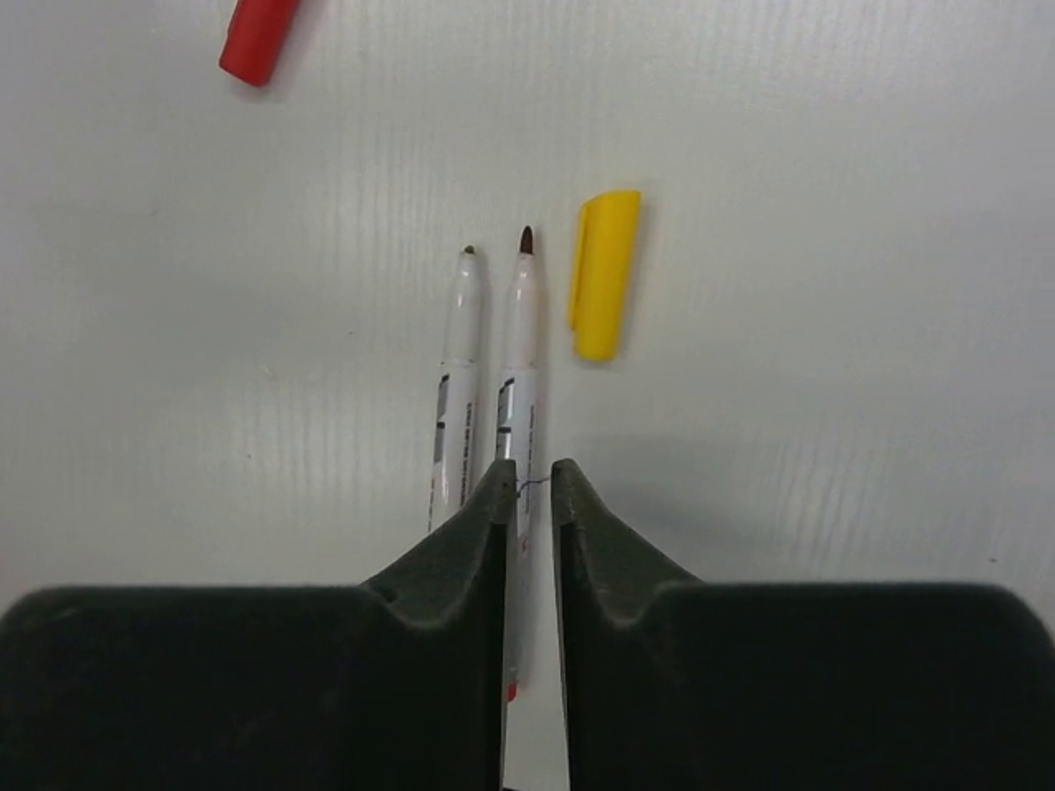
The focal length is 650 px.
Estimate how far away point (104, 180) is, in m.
0.18
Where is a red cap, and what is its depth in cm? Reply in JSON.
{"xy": [257, 28], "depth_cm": 15.8}
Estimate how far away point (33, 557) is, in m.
0.21
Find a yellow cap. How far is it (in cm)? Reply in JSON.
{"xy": [605, 218], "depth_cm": 15.5}
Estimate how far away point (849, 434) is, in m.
0.17
